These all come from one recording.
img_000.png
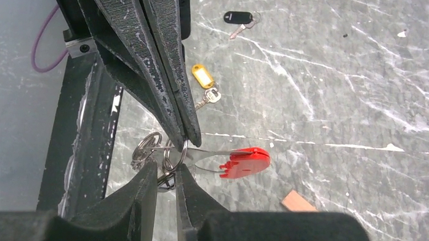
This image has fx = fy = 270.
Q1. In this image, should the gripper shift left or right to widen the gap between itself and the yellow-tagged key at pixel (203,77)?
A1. left

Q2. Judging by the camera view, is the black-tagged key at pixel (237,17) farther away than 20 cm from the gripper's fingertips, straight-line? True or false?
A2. true

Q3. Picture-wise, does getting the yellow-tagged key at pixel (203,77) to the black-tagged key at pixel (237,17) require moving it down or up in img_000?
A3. up

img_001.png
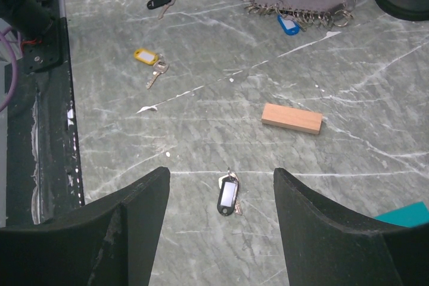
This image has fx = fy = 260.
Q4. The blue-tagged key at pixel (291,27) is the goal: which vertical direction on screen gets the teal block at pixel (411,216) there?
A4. up

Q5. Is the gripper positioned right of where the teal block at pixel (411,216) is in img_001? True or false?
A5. false

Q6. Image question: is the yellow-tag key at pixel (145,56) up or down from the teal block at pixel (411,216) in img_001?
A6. up

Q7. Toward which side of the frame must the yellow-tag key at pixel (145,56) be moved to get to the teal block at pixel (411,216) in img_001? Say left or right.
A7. right

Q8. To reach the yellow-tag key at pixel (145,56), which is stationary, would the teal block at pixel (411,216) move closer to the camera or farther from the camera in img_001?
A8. farther

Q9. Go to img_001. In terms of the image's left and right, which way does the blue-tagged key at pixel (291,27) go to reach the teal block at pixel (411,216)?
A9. right

